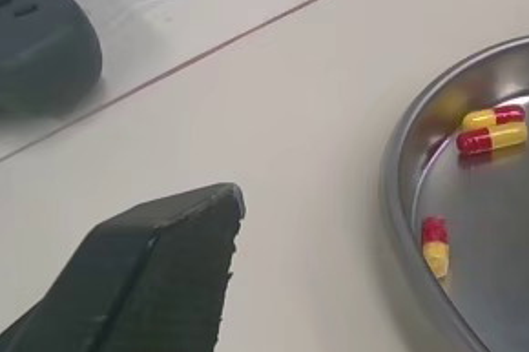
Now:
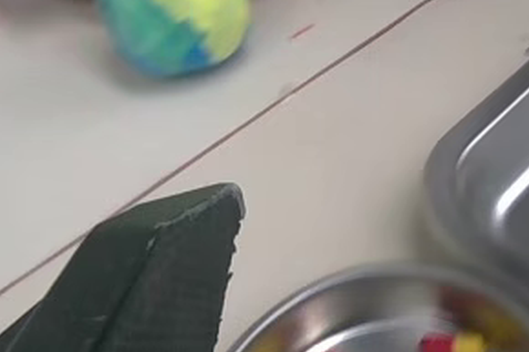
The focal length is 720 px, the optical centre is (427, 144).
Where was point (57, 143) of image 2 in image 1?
out of view
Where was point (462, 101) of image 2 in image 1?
out of view
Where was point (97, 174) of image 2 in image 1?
out of view
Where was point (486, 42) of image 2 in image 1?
out of view
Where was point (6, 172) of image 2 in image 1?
out of view
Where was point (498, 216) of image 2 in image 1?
out of view
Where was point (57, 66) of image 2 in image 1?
out of view
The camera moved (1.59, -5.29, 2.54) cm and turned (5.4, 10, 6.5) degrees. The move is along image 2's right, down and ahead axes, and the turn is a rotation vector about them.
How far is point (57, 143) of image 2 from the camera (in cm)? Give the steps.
Match in image 1: out of view, so can't triangulate
Depth by eye ≈ 30.1 cm
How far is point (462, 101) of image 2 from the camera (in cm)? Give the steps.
Match in image 1: out of view, so can't triangulate
Depth by eye ≈ 30.7 cm
